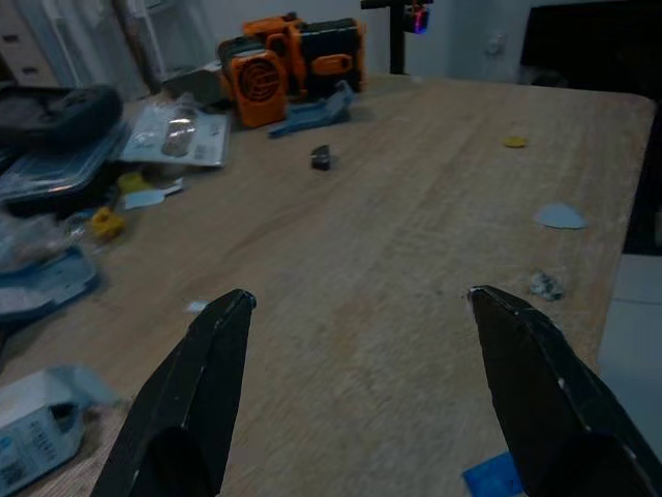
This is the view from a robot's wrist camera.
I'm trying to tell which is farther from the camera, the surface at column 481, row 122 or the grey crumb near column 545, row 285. the surface at column 481, row 122
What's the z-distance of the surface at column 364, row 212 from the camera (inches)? 14.7 in
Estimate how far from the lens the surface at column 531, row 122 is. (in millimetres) 448 mm
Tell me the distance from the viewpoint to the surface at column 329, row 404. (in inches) 9.4 in
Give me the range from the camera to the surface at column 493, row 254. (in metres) 0.308 m
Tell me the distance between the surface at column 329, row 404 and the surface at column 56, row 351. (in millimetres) 215 mm
